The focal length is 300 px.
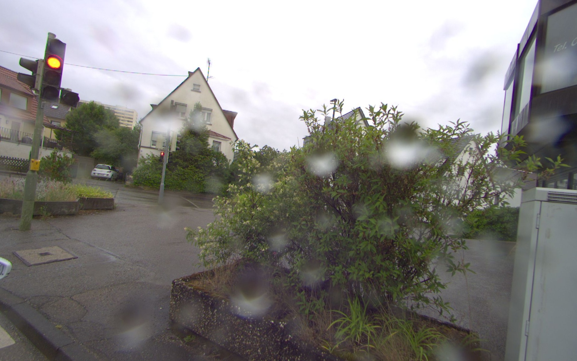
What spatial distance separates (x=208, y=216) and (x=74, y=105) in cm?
551

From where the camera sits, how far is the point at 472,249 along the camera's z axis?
6.57 feet

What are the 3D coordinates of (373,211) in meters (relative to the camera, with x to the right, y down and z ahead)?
(0.58, 0.15, 2.05)

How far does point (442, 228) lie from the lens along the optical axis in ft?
8.01

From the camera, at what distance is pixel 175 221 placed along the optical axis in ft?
27.2

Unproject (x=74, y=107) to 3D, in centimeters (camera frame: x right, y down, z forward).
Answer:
(-408, -147, 562)

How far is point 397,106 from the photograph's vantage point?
83.9 inches

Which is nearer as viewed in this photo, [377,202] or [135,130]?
[377,202]

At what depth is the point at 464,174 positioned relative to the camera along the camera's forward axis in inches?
99.0

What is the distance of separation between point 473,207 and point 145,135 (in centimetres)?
2817

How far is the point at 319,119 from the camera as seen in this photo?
2.51m

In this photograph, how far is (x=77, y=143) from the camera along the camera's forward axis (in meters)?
36.2

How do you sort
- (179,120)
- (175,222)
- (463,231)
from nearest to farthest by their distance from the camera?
(463,231), (175,222), (179,120)

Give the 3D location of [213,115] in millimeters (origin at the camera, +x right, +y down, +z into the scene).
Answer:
(-7173, -6618, 27774)

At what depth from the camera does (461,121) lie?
2565 millimetres

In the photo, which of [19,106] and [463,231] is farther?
[19,106]

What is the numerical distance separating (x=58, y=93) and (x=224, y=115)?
2325 cm

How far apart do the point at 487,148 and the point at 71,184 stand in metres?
9.51

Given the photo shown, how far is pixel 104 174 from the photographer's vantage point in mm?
27668

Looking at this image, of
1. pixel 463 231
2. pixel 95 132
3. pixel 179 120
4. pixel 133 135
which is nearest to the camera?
pixel 463 231

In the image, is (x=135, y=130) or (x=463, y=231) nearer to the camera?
(x=463, y=231)

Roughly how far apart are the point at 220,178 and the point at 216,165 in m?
2.45

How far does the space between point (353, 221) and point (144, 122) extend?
27799mm
